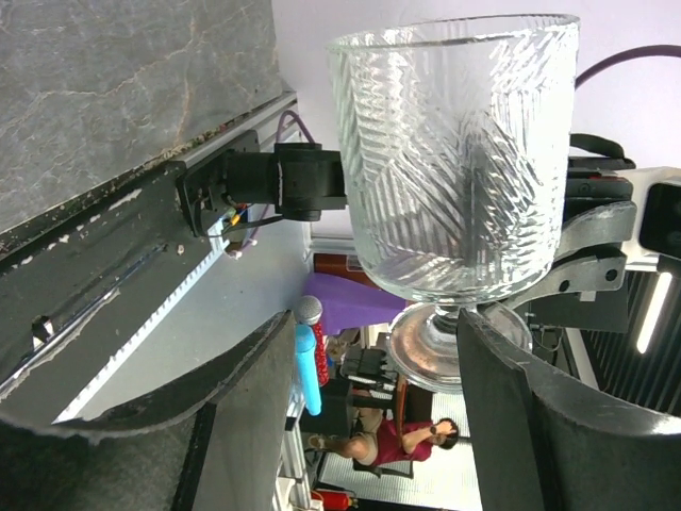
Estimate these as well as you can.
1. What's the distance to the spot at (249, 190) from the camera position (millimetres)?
Around 553 millimetres.
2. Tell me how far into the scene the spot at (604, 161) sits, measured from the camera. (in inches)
I'd say 12 inches.
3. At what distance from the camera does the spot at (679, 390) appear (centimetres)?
Looks like 277 centimetres.
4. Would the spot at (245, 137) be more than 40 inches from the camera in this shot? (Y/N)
N.
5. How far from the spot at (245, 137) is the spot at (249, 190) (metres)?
Around 0.10 metres, point to point.
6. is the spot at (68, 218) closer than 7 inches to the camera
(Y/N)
N.
